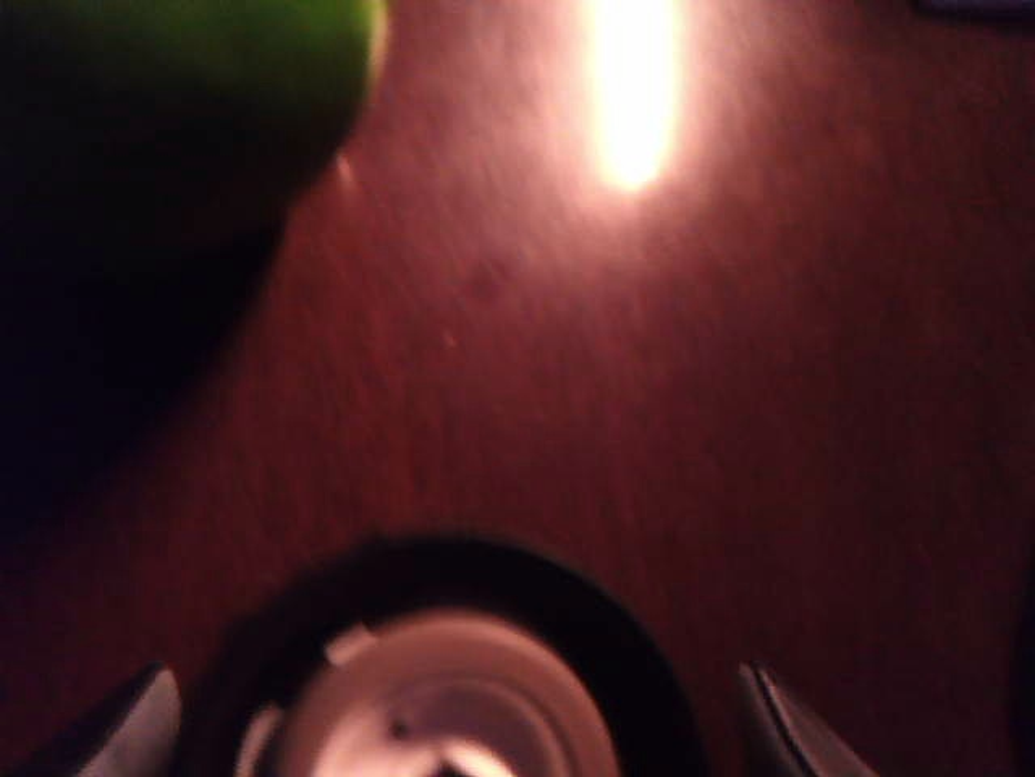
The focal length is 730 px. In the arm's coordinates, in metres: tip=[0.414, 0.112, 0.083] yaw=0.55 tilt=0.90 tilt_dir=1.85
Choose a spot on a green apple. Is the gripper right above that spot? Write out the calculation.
Green apple: pixel (167, 125)
Spot straight below the gripper: (458, 672)
Gap right in the image ≈ -0.040 m
Gap up in the image ≈ 0.056 m
Image right, in the arm's axes = (cos(yaw), sin(yaw)) = (cos(0.55), sin(0.55)) = (0.853, 0.523)
Image up, in the arm's axes = (-sin(yaw), cos(yaw)) = (-0.523, 0.853)
Move = gap right · image right + gap up · image up = -0.040 · (0.853, 0.523) + 0.056 · (-0.523, 0.853) = (-0.063, 0.027) m
Goal = tip + move = (0.414, 0.112) + (-0.063, 0.027) = (0.351, 0.139) m
Distance to move = √((-0.063)² + 0.027²) = 0.069 m
Lined up (within 0.02 m)? 0.069 ≥ 0.02, so no
